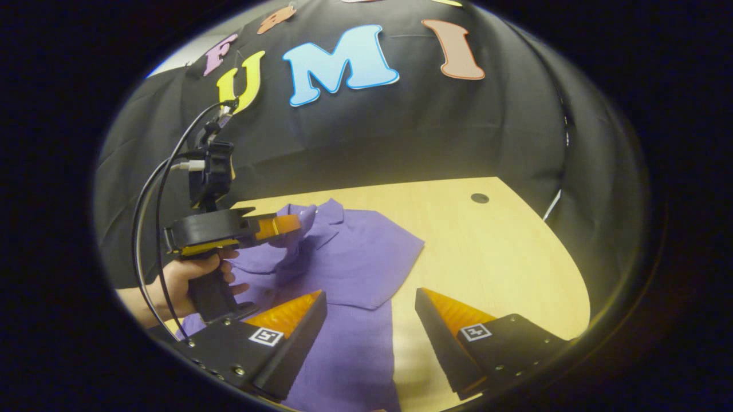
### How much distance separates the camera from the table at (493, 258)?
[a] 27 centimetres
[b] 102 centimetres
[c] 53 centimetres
a

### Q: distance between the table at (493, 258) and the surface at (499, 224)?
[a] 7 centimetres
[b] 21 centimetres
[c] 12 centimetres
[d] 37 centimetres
c

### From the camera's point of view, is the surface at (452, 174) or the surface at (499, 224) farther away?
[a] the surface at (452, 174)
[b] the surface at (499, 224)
a

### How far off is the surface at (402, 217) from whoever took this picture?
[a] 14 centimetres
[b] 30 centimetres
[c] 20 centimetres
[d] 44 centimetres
d

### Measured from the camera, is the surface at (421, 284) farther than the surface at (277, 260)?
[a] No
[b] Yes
a

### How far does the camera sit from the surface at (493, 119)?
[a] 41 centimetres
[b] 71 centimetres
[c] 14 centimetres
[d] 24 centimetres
a

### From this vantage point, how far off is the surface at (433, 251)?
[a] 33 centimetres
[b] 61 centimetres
a

